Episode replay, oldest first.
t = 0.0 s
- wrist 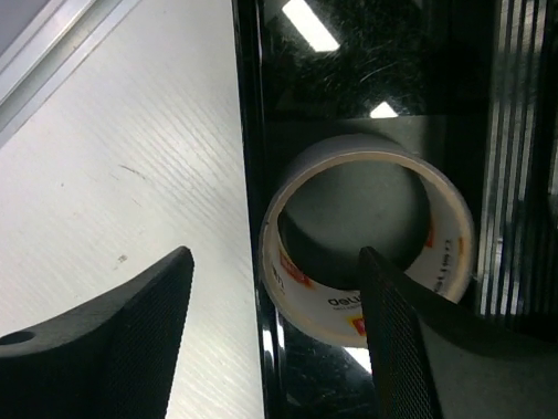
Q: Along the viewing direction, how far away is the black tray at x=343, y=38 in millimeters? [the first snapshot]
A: 190 millimetres
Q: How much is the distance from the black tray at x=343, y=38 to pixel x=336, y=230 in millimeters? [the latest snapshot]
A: 90 millimetres
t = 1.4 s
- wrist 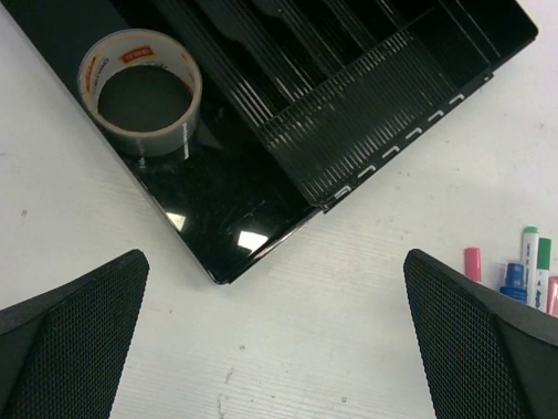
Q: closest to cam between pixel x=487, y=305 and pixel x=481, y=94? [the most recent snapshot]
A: pixel x=487, y=305
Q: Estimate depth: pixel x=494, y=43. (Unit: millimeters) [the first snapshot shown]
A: 179 millimetres
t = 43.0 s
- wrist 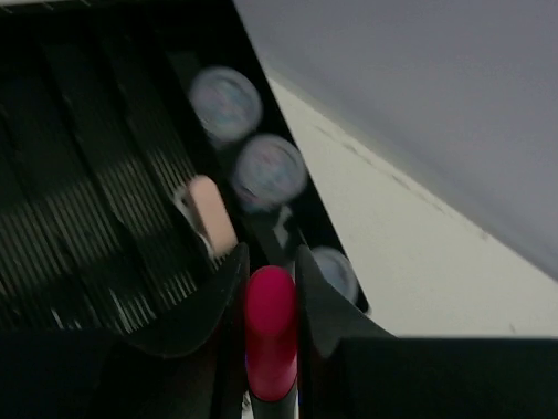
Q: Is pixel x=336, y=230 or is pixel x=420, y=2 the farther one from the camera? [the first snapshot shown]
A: pixel x=336, y=230
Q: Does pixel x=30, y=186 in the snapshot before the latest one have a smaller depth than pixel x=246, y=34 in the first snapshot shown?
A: no
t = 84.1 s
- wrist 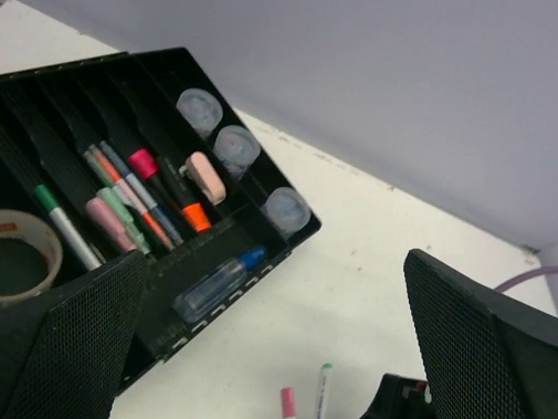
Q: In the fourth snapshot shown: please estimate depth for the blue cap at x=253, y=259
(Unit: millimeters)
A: 516 millimetres
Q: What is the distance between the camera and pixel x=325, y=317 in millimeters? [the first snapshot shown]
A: 187 millimetres
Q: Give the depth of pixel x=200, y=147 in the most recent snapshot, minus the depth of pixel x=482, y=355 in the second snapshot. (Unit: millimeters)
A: 458 millimetres
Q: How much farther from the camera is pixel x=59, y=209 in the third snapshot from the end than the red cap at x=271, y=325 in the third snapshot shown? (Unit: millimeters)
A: 217 millimetres
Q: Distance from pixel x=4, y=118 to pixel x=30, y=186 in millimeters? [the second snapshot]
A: 57 millimetres
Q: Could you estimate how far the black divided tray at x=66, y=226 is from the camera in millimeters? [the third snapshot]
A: 322 millimetres
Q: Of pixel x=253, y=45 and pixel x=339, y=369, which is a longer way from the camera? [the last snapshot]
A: pixel x=253, y=45
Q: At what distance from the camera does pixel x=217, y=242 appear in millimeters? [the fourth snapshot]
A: 526 millimetres
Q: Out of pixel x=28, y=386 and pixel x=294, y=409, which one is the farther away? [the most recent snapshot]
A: pixel x=294, y=409
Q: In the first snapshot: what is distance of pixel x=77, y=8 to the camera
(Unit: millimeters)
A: 208 millimetres
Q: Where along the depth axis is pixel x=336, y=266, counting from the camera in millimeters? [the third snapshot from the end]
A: 361 millimetres
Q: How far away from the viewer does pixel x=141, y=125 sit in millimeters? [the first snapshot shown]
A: 211 millimetres
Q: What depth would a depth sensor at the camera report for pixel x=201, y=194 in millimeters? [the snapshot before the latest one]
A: 344 millimetres
